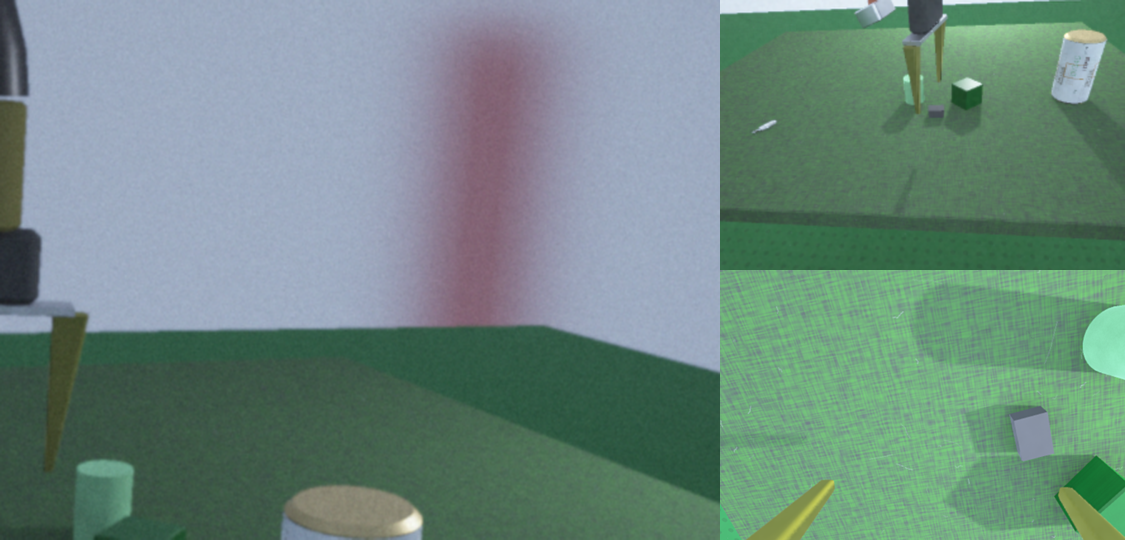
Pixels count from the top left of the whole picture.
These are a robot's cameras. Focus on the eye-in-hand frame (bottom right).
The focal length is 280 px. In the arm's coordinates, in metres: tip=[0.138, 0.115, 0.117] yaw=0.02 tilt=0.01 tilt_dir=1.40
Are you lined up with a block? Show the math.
Block: at (1031, 433)
Going straight down, the gripper lands at: (949, 436)
Error right in the picture ≈ 0.052 m
Error up in the picture ≈ 0.009 m
Picture right, in the arm's axes = (cos(yaw), sin(yaw)) = (cos(0.02), sin(0.02)) = (1.000, 0.020)
Picture up, in the arm's axes = (-sin(yaw), cos(yaw)) = (-0.020, 1.000)
Move = error right · picture right + error up · picture up = 0.052 · (1.000, 0.020) + 0.009 · (-0.020, 1.000) = (0.052, 0.010) m
Target = tip + move = (0.138, 0.115) + (0.052, 0.010) = (0.190, 0.125) m
Length of the move = √(0.052² + 0.010²) = 0.053 m
Lined up (within 0.02 m)? 0.053 ≥ 0.02, so no
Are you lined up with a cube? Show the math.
Cube: at (1117, 502)
Going straight down, the gripper lands at: (949, 436)
Error right in the picture ≈ 0.102 m
Error up in the picture ≈ -0.022 m
Picture right, in the arm's axes = (cos(yaw), sin(yaw)) = (cos(0.02), sin(0.02)) = (1.000, 0.020)
Picture up, in the arm's axes = (-sin(yaw), cos(yaw)) = (-0.020, 1.000)
Move = error right · picture right + error up · picture up = 0.102 · (1.000, 0.020) + (-0.022) · (-0.020, 1.000) = (0.102, -0.020) m
Target = tip + move = (0.138, 0.115) + (0.102, -0.020) = (0.240, 0.095) m
Length of the move = √(0.102² + (-0.020)²) = 0.104 m
Lined up (within 0.02 m)? 0.104 ≥ 0.02, so no
